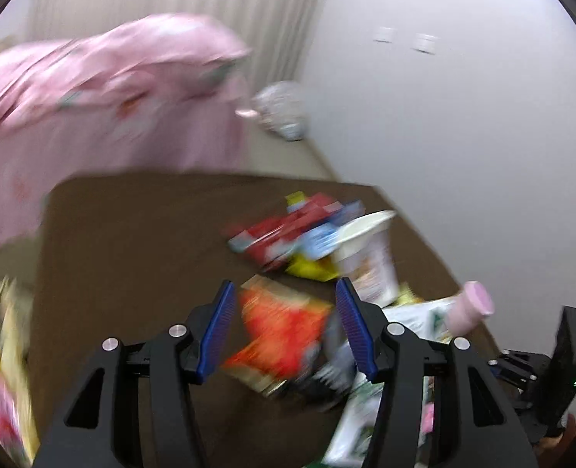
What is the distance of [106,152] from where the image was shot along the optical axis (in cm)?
28.1

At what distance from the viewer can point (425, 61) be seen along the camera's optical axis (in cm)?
65.7

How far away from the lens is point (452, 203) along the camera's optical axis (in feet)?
2.30

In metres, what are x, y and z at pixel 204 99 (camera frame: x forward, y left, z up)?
(0.294, 0.124, 0.198)

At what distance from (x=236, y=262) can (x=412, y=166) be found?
0.92 meters

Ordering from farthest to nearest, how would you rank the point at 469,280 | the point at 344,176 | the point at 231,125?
the point at 344,176 → the point at 469,280 → the point at 231,125

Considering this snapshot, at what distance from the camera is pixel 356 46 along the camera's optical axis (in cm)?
103.2

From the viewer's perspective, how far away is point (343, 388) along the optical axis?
0.14 metres

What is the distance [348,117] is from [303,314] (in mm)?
1335

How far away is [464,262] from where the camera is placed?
0.66 m

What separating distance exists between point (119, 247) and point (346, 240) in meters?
0.20

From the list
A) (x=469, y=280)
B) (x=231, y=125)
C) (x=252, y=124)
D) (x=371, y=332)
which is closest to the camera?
(x=371, y=332)

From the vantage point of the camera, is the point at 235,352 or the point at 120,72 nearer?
the point at 235,352

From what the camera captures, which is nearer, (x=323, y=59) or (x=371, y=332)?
(x=371, y=332)

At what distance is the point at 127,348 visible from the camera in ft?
0.21

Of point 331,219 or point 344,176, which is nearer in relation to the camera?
point 331,219

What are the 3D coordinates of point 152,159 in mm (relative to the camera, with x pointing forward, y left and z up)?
(321, 216, 119)

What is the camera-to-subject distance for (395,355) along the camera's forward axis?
65 millimetres

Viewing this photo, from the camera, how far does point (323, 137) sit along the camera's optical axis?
4.925ft

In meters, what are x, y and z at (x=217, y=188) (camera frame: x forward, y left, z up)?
(0.280, 0.087, 0.056)

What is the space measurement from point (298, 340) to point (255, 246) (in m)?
0.10

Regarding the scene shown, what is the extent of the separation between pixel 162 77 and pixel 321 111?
57.71 inches

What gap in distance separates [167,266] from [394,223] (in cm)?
35.1
